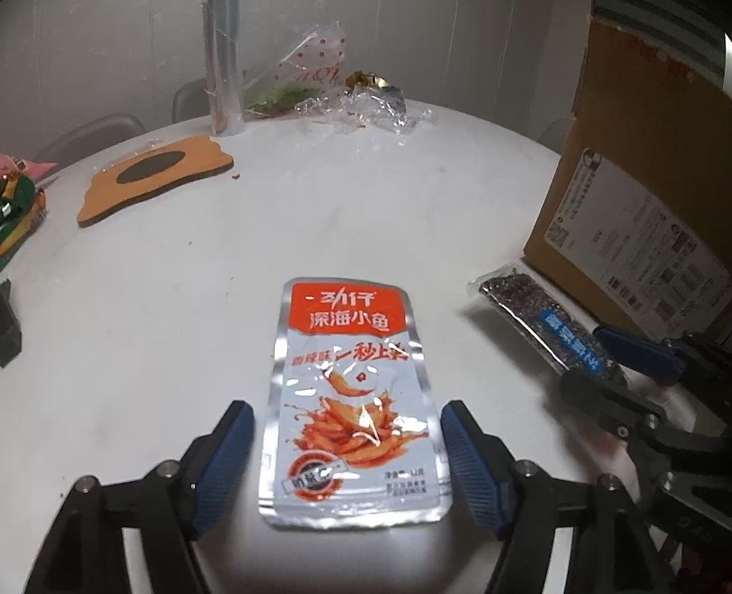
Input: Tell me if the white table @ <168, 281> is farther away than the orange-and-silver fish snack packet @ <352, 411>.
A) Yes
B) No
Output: A
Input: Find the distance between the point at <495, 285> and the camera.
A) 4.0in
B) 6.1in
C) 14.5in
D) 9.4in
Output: B
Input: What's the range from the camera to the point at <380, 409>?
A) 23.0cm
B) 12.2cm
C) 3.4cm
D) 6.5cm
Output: B
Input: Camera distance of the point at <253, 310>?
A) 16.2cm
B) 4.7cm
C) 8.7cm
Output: A
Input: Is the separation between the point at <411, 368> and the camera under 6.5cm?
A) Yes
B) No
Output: B
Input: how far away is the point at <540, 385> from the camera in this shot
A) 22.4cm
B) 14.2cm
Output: B
